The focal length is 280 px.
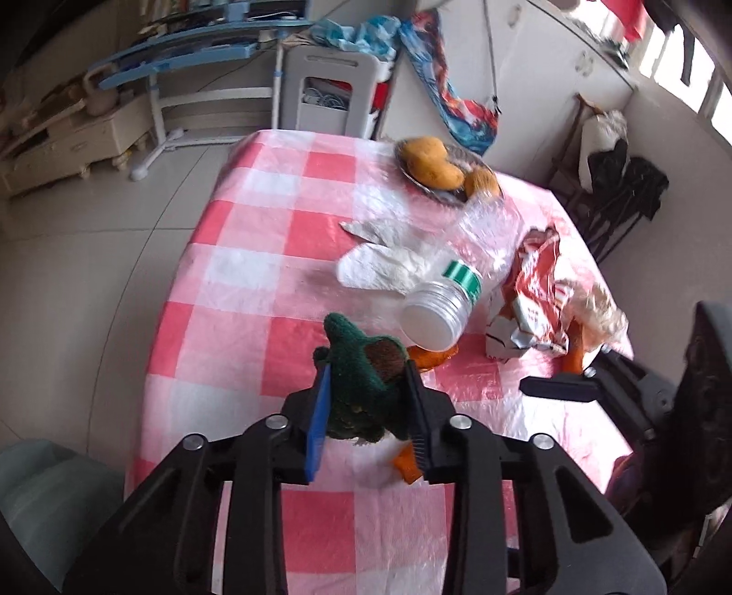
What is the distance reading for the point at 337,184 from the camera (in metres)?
0.274

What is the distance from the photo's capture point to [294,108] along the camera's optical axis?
907 millimetres

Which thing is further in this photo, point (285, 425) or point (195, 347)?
point (195, 347)

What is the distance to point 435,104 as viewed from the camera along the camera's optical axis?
2.938 ft

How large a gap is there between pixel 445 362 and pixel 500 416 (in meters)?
0.060

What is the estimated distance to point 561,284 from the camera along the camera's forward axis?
0.775 feet

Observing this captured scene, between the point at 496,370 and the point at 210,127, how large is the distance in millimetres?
1550

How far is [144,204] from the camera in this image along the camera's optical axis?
75.9 centimetres

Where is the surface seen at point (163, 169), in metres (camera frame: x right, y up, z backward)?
(-0.849, 0.540, -0.879)

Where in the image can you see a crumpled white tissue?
(389, 261)

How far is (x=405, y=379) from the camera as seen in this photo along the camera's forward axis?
11.0 cm

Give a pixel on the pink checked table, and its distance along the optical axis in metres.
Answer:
(256,321), 0.177 metres

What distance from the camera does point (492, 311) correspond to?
0.193 meters

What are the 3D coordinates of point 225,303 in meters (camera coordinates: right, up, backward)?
(-0.095, -0.004, -0.178)

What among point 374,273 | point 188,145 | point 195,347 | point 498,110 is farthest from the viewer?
point 188,145

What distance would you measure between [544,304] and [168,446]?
0.938 feet

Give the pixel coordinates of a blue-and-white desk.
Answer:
(183, 60)

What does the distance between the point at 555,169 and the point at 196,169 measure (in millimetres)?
1673

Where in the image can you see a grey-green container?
(41, 499)

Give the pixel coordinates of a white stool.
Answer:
(330, 96)

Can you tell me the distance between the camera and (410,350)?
6.88 inches
